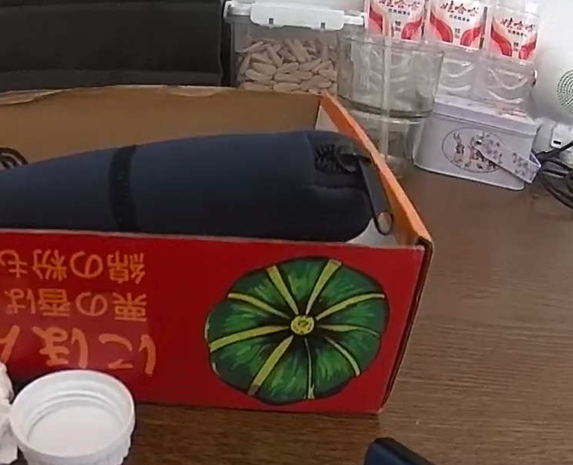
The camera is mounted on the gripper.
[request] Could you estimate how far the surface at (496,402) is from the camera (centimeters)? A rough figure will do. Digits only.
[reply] 22
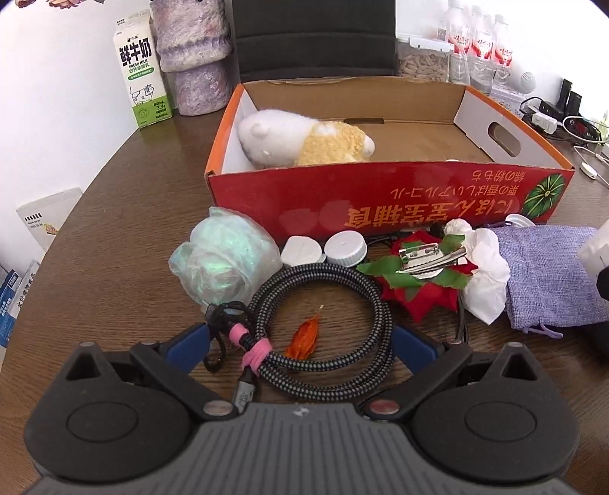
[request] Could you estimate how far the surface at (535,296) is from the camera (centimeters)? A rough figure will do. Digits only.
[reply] 14
